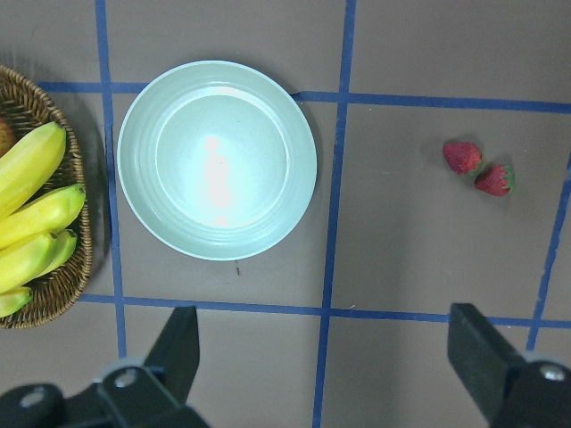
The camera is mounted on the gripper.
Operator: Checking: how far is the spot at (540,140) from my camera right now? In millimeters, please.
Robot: About 421 millimeters from the camera.
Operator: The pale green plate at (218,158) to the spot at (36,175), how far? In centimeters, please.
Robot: Best guess: 16.5 centimeters.
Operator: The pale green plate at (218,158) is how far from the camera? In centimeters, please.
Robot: 42.7 centimeters.
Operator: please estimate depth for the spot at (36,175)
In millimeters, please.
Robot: Its depth is about 374 millimeters.
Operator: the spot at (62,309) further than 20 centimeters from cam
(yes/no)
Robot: yes
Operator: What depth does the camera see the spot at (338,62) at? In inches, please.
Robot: It's roughly 16.0 inches from the lens.
